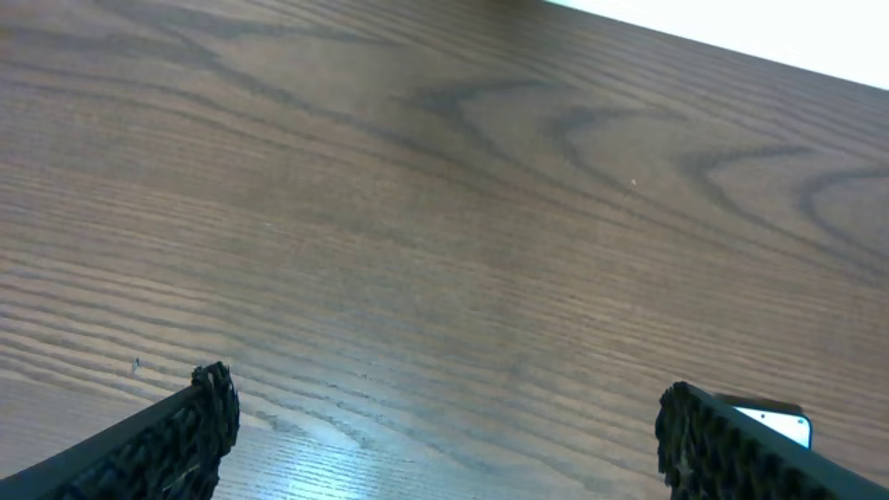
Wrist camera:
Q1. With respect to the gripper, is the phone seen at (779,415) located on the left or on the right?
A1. right

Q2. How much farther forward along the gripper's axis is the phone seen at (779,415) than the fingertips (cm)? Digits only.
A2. 16.8

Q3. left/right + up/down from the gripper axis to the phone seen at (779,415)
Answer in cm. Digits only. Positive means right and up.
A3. (24.1, -17.8)

